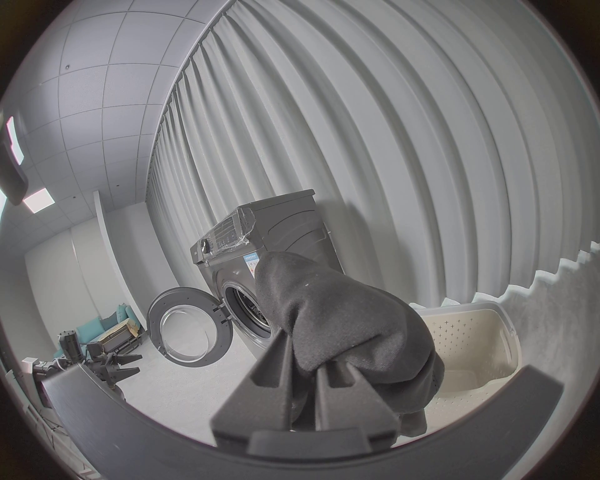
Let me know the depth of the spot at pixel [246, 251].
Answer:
44.5 cm
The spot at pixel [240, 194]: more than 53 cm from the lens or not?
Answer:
yes
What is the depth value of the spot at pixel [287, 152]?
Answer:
87.3 cm
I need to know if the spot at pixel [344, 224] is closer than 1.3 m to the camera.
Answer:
yes
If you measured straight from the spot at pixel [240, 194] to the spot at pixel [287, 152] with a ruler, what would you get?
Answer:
49.7 cm
